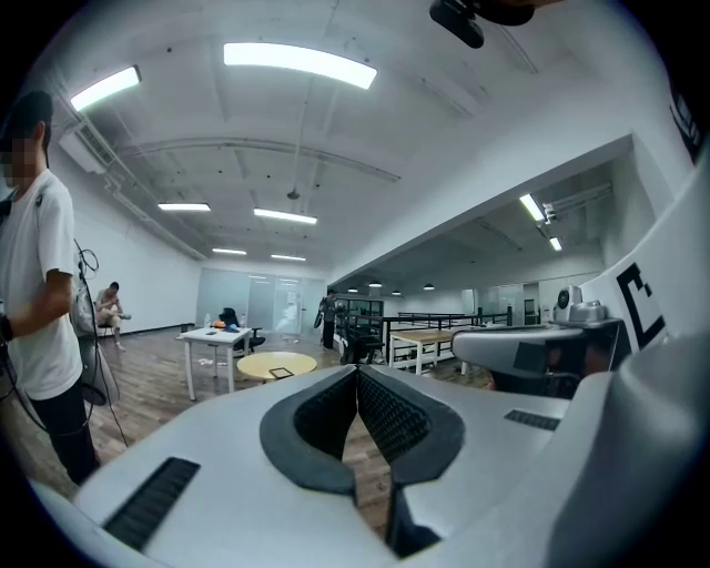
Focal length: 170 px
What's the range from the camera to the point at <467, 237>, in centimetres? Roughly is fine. 483 cm
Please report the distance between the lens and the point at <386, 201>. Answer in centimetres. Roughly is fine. 305 cm
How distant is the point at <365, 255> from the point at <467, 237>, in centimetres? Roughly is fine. 372 cm
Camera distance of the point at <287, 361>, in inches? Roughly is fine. 49 in
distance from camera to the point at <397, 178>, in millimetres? 2642 mm
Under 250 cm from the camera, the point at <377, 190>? no
